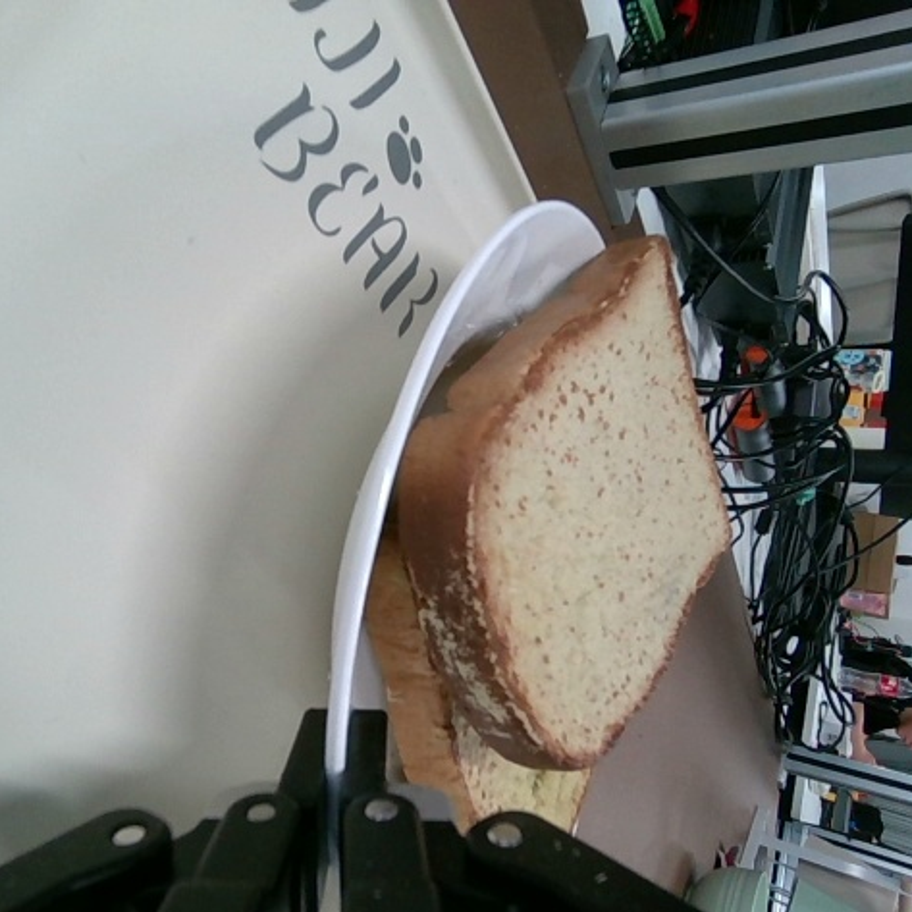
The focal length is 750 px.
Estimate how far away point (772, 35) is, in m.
0.426
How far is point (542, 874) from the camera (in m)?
0.099
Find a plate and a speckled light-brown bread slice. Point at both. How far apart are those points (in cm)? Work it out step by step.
Plate: pixel (546, 240), depth ≈ 19.4 cm
Speckled light-brown bread slice: pixel (563, 525), depth ≈ 17.8 cm
Gap across the image ≈ 7.3 cm
Depth gap = 19.4 - 17.8 = 1.6 cm
Straight-line distance = √(gap across the image² + depth gap²) = √(7.3² + 1.6²) = 7.5 cm
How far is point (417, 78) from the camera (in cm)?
22.7
